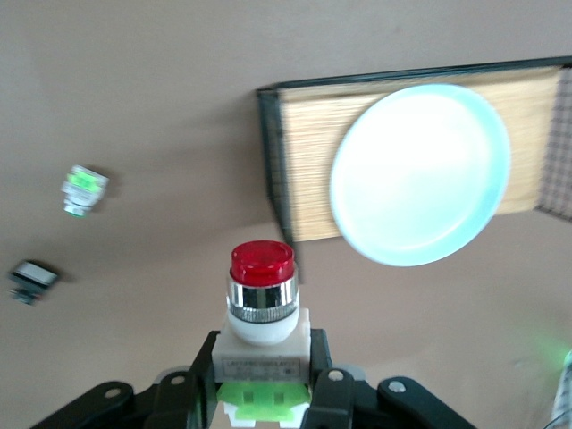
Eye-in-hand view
How do the red button located at (262, 300) and the plate located at (420, 174) compare, which is closer to the camera? the red button
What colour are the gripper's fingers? The gripper's fingers are black.
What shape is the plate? Round
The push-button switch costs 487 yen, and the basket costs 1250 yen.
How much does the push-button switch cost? The push-button switch costs 487 yen.
Quick one: depth of pixel (492, 98)? Round it. approx. 14 inches
So how far away from us is pixel (365, 262) in this picture? Round it. approx. 23 inches
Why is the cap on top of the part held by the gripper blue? It's red, not blue.
How far from pixel (205, 153) is the red button located at (262, 300)? Round it. approx. 15 inches
